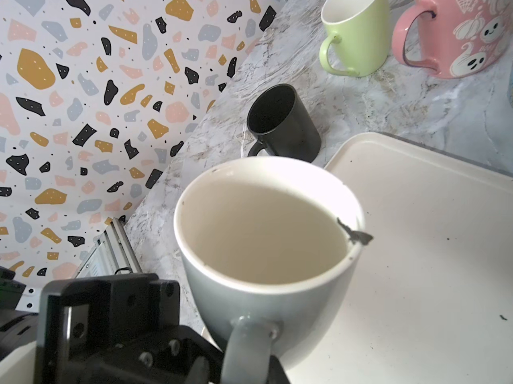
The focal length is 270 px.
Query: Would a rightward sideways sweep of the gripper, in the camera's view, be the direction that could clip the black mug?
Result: yes
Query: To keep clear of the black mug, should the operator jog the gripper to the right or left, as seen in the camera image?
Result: left
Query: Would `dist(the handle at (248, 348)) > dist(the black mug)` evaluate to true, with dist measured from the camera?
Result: no
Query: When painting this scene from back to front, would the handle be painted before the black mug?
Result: no
